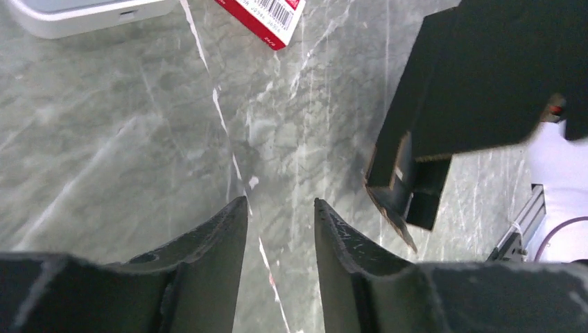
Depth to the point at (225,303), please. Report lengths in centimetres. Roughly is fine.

The point at (225,303) has a depth from the camera of 10 centimetres.

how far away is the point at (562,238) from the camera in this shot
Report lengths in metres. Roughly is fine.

The distance between the lens and the point at (562,238) is 0.63 metres.

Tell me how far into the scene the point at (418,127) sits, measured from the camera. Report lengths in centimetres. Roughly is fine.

The camera is separated from the point at (418,127) by 19 centimetres.

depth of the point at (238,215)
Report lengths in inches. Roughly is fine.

The point at (238,215) lies at roughly 5 inches from the camera.

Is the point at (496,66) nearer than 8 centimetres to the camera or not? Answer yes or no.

No.

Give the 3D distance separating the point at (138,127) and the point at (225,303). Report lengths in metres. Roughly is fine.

Taking depth into account, the point at (138,127) and the point at (225,303) are 0.10 metres apart.

